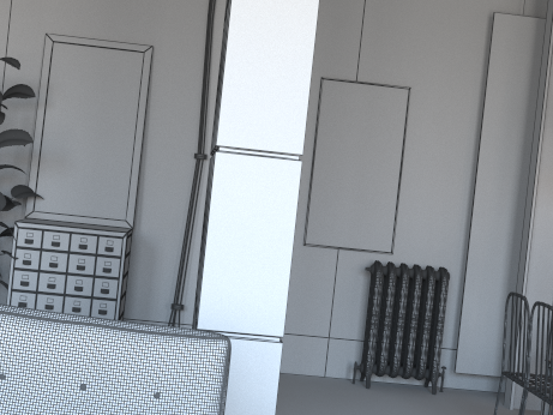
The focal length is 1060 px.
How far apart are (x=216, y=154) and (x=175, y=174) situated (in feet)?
11.9

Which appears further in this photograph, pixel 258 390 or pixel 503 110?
pixel 503 110

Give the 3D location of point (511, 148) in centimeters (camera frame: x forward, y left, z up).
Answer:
(833, -185, 47)

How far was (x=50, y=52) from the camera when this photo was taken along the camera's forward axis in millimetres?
8166

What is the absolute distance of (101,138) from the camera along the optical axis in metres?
8.17

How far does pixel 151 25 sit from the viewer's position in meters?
8.26

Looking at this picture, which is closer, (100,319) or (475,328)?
(100,319)

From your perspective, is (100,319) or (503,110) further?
(503,110)

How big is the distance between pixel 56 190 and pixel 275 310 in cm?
380

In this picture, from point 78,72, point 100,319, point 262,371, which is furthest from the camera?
point 78,72

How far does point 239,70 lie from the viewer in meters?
4.72

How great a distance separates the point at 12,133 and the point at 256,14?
3166 mm

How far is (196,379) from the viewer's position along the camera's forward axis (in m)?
3.77

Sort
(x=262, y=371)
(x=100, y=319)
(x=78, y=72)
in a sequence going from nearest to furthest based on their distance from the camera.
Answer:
1. (x=100, y=319)
2. (x=262, y=371)
3. (x=78, y=72)

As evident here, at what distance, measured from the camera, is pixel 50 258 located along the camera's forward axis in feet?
24.9

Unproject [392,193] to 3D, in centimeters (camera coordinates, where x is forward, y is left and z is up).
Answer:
(843, -92, 11)

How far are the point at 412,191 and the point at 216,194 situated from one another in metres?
3.96

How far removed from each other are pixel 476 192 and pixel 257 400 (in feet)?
13.3

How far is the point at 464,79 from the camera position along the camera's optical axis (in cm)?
846

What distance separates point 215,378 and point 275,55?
63.3 inches

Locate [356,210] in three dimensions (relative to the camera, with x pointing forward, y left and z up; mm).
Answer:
(8421, -638, -24)

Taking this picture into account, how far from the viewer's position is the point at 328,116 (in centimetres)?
838

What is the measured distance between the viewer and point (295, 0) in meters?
4.73
